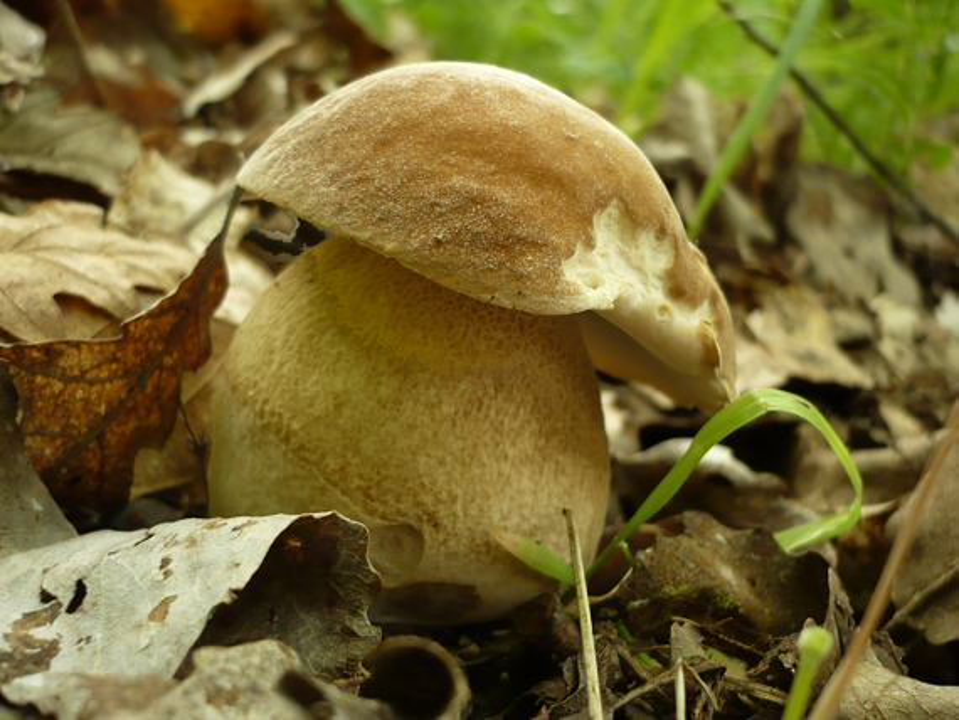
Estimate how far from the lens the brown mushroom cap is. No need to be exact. 6 in.
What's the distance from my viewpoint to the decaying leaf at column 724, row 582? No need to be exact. 7 in.
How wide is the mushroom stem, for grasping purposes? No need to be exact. 3 in.
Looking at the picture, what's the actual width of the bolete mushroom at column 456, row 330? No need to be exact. 4 in.
